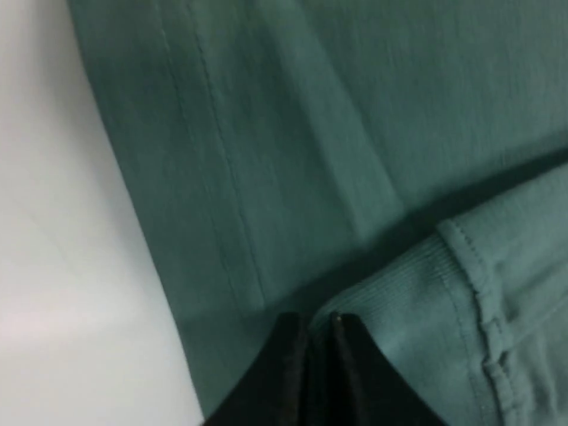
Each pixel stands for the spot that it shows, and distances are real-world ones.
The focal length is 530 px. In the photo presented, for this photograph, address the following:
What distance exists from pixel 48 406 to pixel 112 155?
0.07 meters

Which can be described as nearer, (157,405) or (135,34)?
(135,34)

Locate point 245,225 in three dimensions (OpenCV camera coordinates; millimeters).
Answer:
(-8, 3, 117)

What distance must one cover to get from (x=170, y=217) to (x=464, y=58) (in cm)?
7.0

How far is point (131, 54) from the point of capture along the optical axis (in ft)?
0.35

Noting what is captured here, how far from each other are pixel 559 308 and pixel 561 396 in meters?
0.03

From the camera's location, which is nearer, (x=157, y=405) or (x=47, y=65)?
(x=47, y=65)

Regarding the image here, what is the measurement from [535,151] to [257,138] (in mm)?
62

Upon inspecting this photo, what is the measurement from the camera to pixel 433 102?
11.1 cm

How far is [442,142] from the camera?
0.11m

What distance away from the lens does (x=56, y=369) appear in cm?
13.1

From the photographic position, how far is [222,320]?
12.6 centimetres

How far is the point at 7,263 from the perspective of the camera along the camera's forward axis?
0.395 feet

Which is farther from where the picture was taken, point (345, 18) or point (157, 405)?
point (157, 405)

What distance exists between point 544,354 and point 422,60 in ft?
0.27

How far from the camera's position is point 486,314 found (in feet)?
0.40

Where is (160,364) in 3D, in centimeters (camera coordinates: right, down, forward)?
(-3.0, 3.7, 13.2)

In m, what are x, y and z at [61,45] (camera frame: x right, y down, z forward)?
(-0.043, -0.032, 0.105)

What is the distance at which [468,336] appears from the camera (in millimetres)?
126

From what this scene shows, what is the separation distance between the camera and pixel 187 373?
0.438ft
